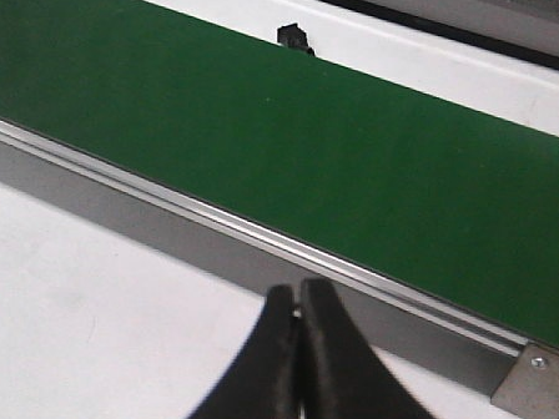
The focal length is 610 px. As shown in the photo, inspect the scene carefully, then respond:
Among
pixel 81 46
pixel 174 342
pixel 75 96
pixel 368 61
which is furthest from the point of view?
pixel 368 61

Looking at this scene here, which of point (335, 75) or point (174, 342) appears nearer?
point (174, 342)

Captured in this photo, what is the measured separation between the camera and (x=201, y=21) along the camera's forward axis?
443mm

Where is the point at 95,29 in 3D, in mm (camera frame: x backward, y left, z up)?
(-433, 131, 128)

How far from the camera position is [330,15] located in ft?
1.881

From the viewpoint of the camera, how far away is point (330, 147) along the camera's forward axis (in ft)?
1.208

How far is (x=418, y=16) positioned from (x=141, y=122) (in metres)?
0.310

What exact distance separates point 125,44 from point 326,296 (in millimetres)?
361

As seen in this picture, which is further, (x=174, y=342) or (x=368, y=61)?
(x=368, y=61)

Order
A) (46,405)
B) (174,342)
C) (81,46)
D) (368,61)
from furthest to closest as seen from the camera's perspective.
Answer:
(368,61) → (81,46) → (174,342) → (46,405)

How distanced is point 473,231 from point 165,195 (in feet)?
0.560

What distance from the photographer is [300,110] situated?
0.388m

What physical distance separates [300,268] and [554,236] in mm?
143

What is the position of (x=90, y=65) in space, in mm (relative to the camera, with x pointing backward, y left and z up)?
(-407, 126, 96)

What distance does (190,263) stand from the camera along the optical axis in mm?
394

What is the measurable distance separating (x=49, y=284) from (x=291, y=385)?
0.330m

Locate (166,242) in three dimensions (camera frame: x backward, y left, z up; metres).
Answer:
(-0.398, 0.072, -0.021)

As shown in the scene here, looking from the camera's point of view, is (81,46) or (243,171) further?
(81,46)

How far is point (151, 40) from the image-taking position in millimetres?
427

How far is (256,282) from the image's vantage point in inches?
15.01

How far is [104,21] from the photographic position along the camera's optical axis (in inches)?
17.28

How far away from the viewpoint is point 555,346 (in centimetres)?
29.3

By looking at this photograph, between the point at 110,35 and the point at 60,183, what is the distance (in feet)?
0.359
